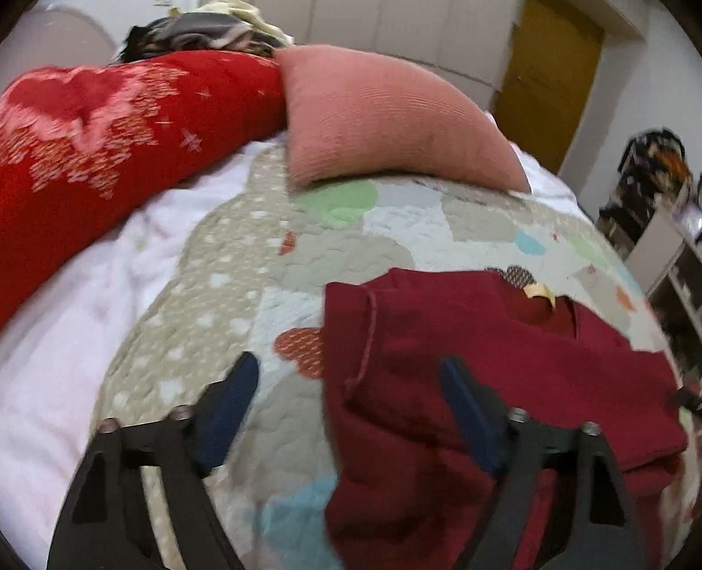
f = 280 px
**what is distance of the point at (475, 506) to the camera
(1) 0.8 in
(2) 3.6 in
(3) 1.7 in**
2

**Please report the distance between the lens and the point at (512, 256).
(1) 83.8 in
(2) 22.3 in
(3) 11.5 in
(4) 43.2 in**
3

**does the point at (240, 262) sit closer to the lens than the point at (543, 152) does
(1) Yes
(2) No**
1

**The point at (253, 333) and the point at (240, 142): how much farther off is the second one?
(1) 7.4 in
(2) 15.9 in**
1

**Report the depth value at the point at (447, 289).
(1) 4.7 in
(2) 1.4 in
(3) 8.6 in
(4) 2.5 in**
3

